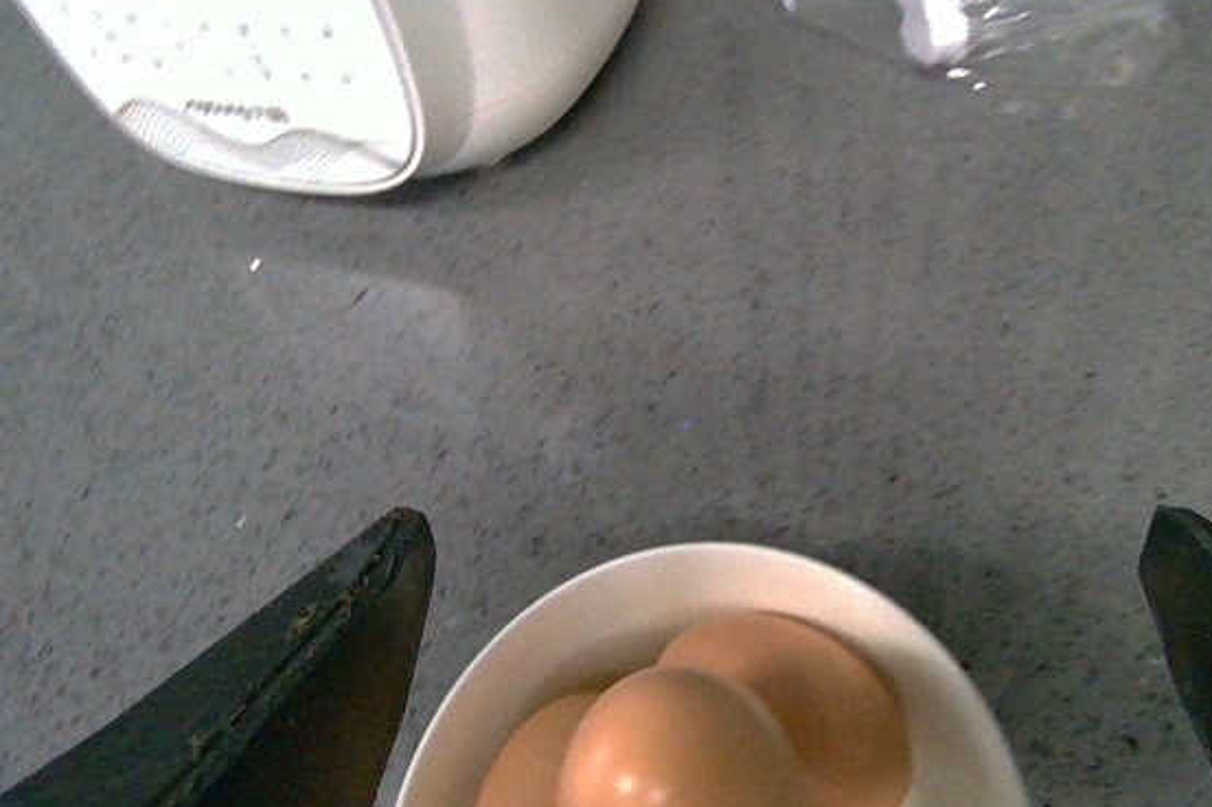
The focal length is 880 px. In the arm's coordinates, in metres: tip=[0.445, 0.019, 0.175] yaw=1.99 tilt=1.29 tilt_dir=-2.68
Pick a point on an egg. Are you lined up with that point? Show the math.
Egg: pixel (836, 705)
Going straight down, the gripper lands at: (788, 721)
Gap right in the image ≈ 0.009 m
Gap up in the image ≈ 0.016 m
Image right, in the arm's axes = (cos(yaw), sin(yaw)) = (cos(1.99), sin(1.99)) = (-0.407, 0.913)
Image up, in the arm's axes = (-sin(yaw), cos(yaw)) = (-0.913, -0.407)
Move = gap right * image right + gap up * image up = 0.009 * (-0.407, 0.913) + 0.016 * (-0.913, -0.407) = (-0.018, 0.002) m
New position = tip + move = (0.445, 0.019) + (-0.018, 0.002) = (0.427, 0.021) m
Length of the move = sqrt((-0.018)^2 + 0.002^2) = 0.018 m
Lined up (within 0.02 m)? 0.018 < 0.02, so yes
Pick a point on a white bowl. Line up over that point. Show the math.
White bowl: pixel (601, 623)
Going straight down, the gripper lands at: (788, 721)
Gap right in the image ≈ -0.040 m
Gap up in the image ≈ 0.033 m
Image right, in the arm's axes = (cos(yaw), sin(yaw)) = (cos(1.99), sin(1.99)) = (-0.407, 0.913)
Image up, in the arm's axes = (-sin(yaw), cos(yaw)) = (-0.913, -0.407)
Move = gap right * image right + gap up * image up = -0.040 * (-0.407, 0.913) + 0.033 * (-0.913, -0.407) = (-0.014, -0.050) m
New position = tip + move = (0.445, 0.019) + (-0.014, -0.050) = (0.431, -0.031) m
Length of the move = sqrt((-0.014)^2 + (-0.050)^2) = 0.052 m
Lined up before moving (within 0.02 m)? 0.052 >= 0.02, so no
